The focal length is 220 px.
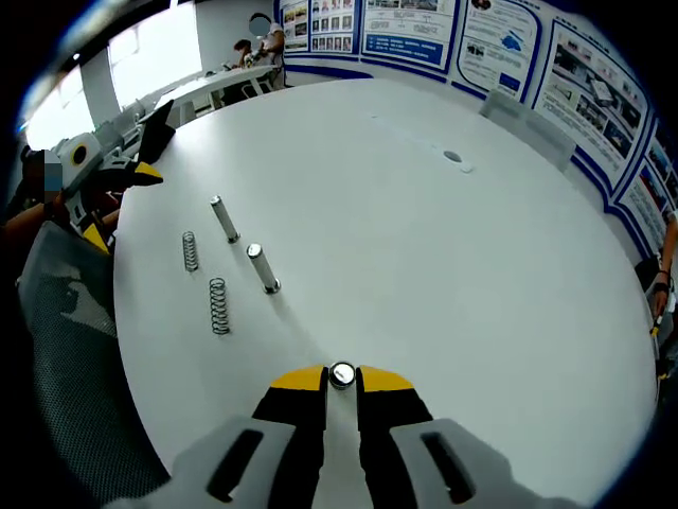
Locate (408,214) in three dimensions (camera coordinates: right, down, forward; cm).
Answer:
(7.9, -5.8, 25.9)

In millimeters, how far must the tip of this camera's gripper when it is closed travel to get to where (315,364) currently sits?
50

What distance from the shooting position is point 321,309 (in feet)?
0.624

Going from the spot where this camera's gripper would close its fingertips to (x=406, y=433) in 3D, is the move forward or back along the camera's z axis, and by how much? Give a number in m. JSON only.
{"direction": "back", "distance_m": 0.072}

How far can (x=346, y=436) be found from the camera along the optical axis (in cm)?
13.2

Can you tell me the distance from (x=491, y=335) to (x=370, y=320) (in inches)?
4.89

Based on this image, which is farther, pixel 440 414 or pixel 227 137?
pixel 227 137

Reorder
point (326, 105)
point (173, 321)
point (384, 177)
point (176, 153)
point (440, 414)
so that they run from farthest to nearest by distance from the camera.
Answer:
point (326, 105), point (176, 153), point (384, 177), point (173, 321), point (440, 414)

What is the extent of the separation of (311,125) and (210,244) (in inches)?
12.95

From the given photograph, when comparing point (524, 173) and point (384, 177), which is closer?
point (384, 177)

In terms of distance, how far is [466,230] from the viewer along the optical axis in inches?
9.87

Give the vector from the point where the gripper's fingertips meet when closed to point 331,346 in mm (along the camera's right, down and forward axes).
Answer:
(-14, 6, 47)

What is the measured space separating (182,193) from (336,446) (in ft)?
1.261

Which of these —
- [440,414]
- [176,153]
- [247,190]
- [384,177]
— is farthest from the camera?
[176,153]

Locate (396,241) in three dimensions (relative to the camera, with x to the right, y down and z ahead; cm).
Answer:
(5.8, -2.3, 23.5)

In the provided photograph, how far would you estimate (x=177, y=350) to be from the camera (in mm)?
157

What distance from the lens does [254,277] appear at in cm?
20.4

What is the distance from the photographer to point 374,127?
1.330 feet

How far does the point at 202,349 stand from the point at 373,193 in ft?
0.859

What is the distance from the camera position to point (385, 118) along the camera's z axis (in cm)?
44.7

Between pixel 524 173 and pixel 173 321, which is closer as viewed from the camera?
pixel 173 321

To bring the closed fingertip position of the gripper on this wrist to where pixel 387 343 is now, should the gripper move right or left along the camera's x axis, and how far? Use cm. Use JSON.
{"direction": "right", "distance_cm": 3.3}

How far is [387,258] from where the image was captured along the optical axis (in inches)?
8.75

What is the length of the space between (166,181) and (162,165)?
10.2 cm

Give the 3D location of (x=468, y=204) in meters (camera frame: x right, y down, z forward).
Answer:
(0.183, -0.085, 0.281)

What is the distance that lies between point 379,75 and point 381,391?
112.35 inches

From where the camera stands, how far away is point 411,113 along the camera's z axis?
490 mm
